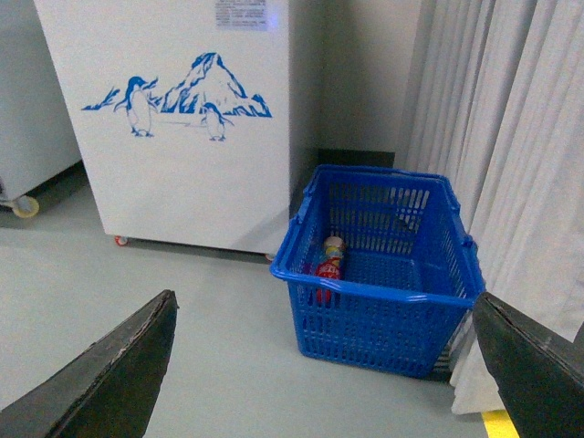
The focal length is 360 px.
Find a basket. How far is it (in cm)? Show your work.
Position in the image: (400, 319)
Endpoints: (279, 249), (484, 286)
Apparent span = sqrt((484 - 279)**2 + (286 - 249)**2) = 208 px
True span ~ 33.2 cm
Distance = focal length * true span / apparent span = 360 * 33.2 / 208 = 57.5 cm
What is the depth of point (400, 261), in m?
0.96
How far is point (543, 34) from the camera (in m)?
0.44
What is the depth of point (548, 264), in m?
0.45
